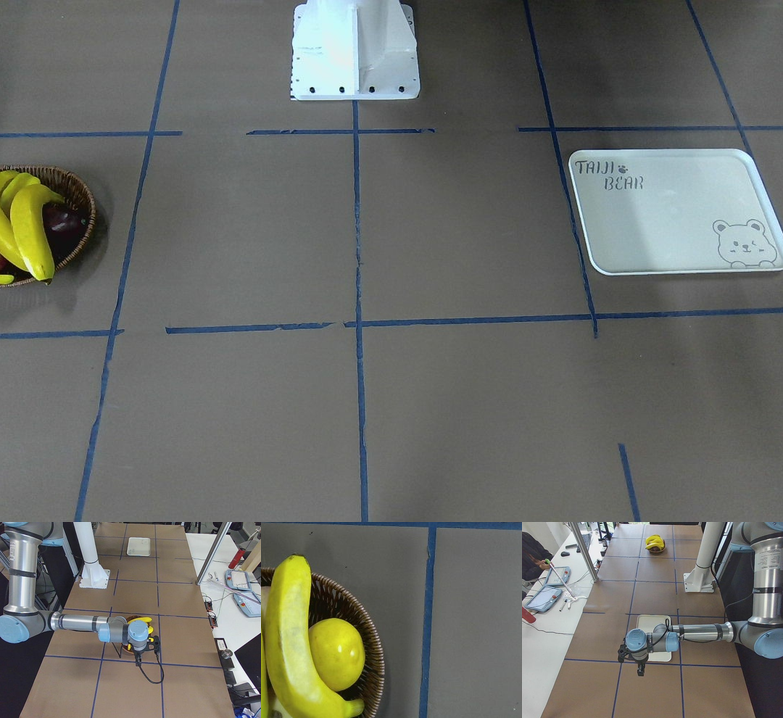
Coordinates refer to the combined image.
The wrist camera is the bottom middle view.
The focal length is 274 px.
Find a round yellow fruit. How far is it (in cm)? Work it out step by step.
Position in the image: (337, 653)
Edges: (327, 619), (349, 686)
Size in the image = sqrt((349 - 327)**2 + (686 - 619)**2) = 71 px
Physical size ~ 7.6 cm
Distance = focal length * physical size / size in the image = 274 * 7.6 / 71 = 29.3 cm
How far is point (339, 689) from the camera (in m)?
0.287
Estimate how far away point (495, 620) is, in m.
0.344
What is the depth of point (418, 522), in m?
0.351
